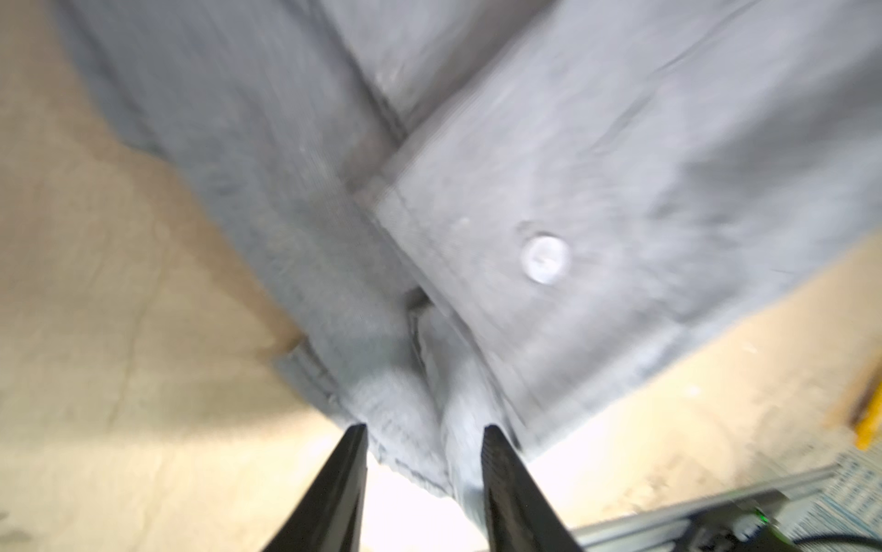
Q1. How much approach distance remains between the fingertips and the pale button (millimeters)? Return JSON.
A1. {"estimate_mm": 31}

Q2. sideways move needed to align with the pale button (millimeters)? Return JSON. Positive means right.
A2. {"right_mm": 41}

